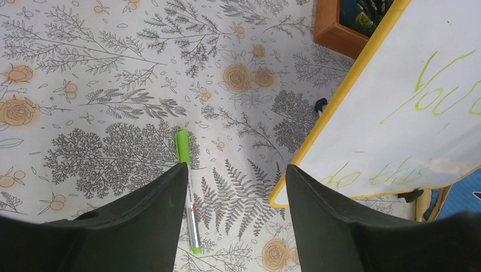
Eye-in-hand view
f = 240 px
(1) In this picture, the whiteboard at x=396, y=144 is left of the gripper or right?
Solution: Right.
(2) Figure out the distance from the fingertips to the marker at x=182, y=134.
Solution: 15.0 cm.
